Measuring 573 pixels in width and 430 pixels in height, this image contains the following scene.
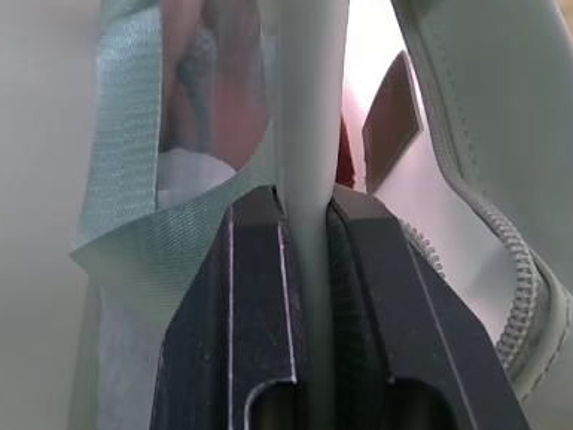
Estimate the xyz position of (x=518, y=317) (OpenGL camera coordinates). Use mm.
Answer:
(34, -15, -90)

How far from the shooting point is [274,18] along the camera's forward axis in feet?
0.324

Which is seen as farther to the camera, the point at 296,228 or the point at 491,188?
the point at 491,188

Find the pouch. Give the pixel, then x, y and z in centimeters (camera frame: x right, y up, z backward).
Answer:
[511, 119], at (4.5, 1.9, -12.2)

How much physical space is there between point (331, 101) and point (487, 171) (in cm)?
4.2

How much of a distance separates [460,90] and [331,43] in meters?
0.042

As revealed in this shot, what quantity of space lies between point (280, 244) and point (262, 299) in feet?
0.033

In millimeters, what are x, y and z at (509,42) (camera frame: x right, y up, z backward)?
(48, 37, -128)

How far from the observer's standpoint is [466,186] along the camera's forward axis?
4.56 inches

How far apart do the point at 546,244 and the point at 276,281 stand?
0.217ft

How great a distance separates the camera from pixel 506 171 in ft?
0.388

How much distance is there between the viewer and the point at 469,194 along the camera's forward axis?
0.114 m

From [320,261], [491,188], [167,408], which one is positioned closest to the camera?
[167,408]

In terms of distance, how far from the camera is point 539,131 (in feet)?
0.396

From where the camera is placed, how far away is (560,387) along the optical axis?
3.54 inches

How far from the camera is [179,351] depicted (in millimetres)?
62

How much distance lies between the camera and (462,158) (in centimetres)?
12.0

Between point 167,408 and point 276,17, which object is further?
point 276,17
